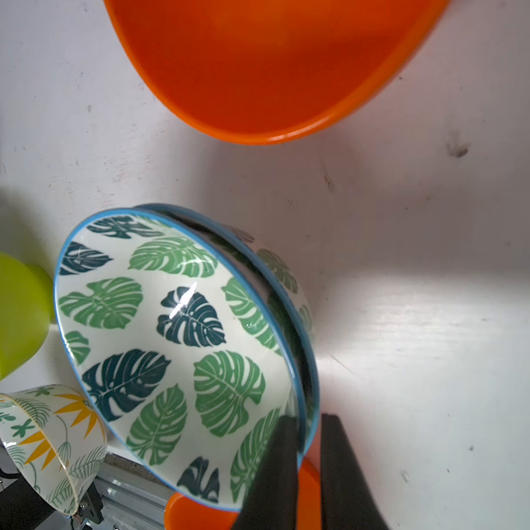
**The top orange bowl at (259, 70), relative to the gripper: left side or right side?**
Left

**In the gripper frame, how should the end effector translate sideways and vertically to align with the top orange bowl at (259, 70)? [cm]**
Left by 1.7 cm, then up by 9.7 cm

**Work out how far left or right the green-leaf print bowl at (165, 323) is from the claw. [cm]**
Left by 7.6 cm

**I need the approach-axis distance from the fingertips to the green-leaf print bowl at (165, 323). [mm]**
~66 mm

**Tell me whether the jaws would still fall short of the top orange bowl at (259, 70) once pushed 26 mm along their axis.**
Yes

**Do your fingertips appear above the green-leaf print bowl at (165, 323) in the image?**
No

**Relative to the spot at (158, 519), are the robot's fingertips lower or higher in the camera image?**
Higher

